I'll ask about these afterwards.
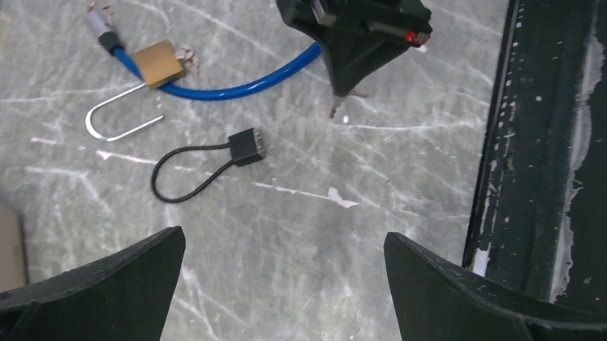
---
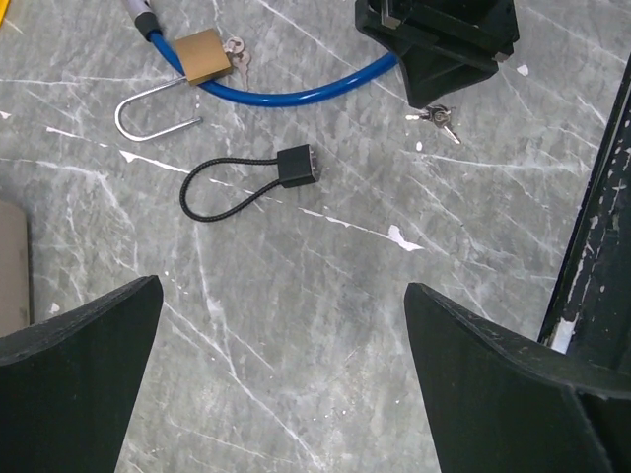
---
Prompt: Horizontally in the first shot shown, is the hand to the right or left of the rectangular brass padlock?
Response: right

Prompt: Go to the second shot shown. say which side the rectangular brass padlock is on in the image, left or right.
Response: left

